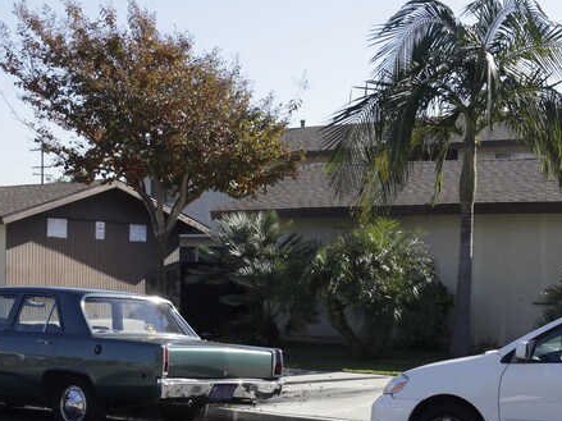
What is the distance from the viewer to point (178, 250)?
90.8 ft

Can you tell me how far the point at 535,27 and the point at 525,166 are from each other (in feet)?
23.7

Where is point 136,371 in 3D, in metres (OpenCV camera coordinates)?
(-1.40, 1.57, 11.14)

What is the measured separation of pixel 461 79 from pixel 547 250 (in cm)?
516

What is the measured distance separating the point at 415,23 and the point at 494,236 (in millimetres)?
5939

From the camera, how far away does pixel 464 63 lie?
15.5 meters

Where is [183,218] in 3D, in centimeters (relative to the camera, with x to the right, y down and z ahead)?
(-246, 19, 2912)

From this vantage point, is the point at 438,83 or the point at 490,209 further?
the point at 490,209

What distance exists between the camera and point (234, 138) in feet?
59.1

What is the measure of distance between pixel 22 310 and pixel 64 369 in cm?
107

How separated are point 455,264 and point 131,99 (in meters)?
6.90

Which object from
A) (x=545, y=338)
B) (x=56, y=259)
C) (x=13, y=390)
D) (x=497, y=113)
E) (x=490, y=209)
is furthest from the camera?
(x=56, y=259)

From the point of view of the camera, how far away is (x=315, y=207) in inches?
870

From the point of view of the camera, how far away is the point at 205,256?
68.3ft

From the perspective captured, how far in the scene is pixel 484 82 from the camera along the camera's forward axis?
15225 millimetres

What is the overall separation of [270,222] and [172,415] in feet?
26.9

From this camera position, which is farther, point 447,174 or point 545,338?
point 447,174

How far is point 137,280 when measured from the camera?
3174 cm

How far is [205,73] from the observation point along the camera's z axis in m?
18.0

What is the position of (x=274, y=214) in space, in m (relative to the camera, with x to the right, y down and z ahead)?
(-0.11, 0.07, 20.83)

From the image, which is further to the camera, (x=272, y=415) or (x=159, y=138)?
(x=159, y=138)

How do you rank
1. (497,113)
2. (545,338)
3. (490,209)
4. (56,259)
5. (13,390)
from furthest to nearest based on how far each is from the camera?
(56,259) → (490,209) → (497,113) → (13,390) → (545,338)

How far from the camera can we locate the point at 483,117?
1558 centimetres
